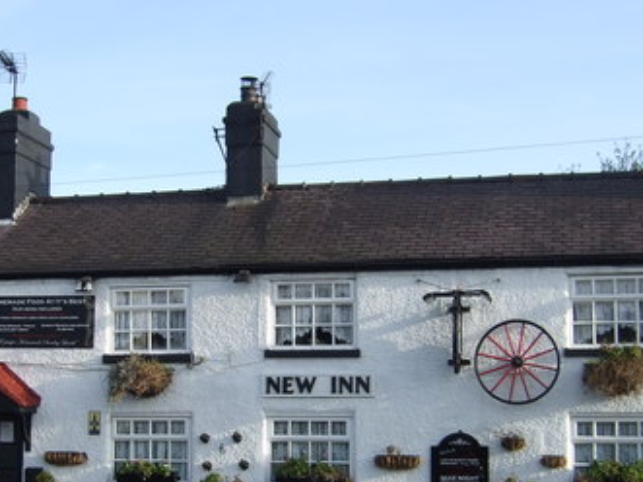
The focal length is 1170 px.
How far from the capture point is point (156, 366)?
1819 centimetres

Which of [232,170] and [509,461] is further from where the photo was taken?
[232,170]

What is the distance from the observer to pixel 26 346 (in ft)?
62.4

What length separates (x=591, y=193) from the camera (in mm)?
19580

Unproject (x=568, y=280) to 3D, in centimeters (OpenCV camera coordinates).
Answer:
(365, 60, 1782)

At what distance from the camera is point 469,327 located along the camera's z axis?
17.8 meters

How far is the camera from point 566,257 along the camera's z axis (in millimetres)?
17699

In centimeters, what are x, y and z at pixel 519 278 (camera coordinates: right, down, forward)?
(294, 58, 1784)

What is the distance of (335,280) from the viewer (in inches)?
728

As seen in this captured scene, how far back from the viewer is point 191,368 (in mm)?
18468

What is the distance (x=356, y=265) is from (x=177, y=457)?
13.7ft

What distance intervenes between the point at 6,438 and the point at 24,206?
482 centimetres

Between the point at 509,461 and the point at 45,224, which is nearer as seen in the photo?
the point at 509,461

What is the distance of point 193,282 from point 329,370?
2651 mm

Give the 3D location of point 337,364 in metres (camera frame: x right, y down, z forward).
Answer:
(0.24, 1.90, 18.07)

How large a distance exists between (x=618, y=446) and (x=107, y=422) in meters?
7.85

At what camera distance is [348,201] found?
20396 millimetres

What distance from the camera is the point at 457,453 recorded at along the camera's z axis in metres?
17.3

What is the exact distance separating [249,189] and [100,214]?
2759 millimetres

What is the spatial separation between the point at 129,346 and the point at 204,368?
141cm
